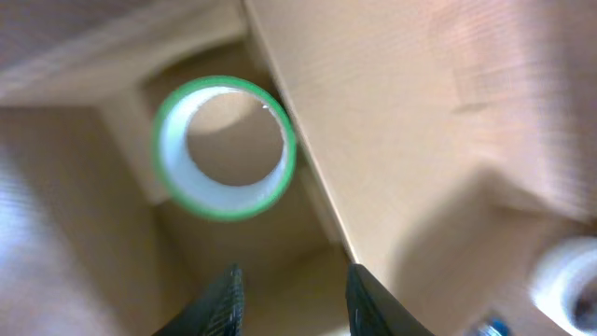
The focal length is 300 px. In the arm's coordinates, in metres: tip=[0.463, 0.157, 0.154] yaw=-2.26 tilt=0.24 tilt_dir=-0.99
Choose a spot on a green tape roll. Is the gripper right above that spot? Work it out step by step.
Green tape roll: pixel (222, 202)
Where the gripper would land: (283, 171)
Offset right in the picture ≈ -0.045 m
Offset up in the picture ≈ -0.016 m
Picture right, in the arm's axes = (cos(yaw), sin(yaw)) = (cos(-2.26), sin(-2.26)) = (-0.636, -0.772)
Picture up, in the arm's axes = (-sin(yaw), cos(yaw)) = (0.772, -0.636)
Move = offset right × picture right + offset up × picture up = -0.045 × (-0.636, -0.772) + (-0.016) × (0.772, -0.636) = (0.016, 0.045) m
Goal = tip + move = (0.463, 0.157) + (0.016, 0.045) = (0.479, 0.202) m
Length of the move = √(0.016² + 0.045²) = 0.048 m
Lined up (within 0.02 m)? 0.048 ≥ 0.02, so no
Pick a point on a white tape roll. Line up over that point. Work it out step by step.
White tape roll: pixel (564, 278)
Where the gripper would land: (283, 171)
Offset right in the picture ≈ 0.251 m
Offset up in the picture ≈ -0.098 m
Picture right, in the arm's axes = (cos(yaw), sin(yaw)) = (cos(-2.26), sin(-2.26)) = (-0.636, -0.772)
Picture up, in the arm's axes = (-sin(yaw), cos(yaw)) = (0.772, -0.636)
Move = offset right × picture right + offset up × picture up = 0.251 × (-0.636, -0.772) + (-0.098) × (0.772, -0.636) = (-0.235, -0.131) m
Goal = tip + move = (0.463, 0.157) + (-0.235, -0.131) = (0.228, 0.026) m
Length of the move = √((-0.235)² + (-0.131)²) = 0.269 m
Already lined up (within 0.02 m)? 0.269 ≥ 0.02, so no
